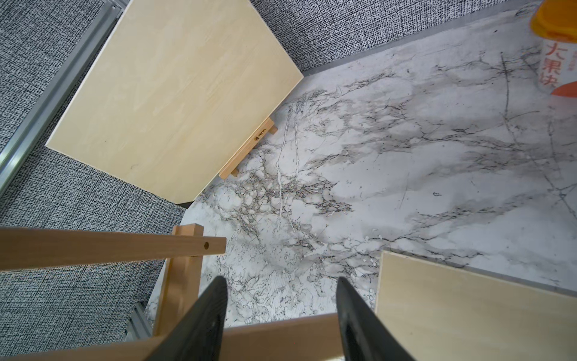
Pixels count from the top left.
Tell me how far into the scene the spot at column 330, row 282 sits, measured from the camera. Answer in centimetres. 31.3 centimetres, roughly.
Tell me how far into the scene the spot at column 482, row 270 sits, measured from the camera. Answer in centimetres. 22.1 centimetres, roughly.
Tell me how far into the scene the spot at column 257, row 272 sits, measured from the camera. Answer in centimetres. 40.6 centimetres, roughly.
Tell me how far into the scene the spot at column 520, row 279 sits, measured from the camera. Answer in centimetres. 20.3 centimetres, roughly.
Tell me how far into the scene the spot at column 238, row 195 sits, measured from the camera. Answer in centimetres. 54.5 centimetres, roughly.
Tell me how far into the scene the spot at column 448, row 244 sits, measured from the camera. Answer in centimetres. 24.6 centimetres, roughly.
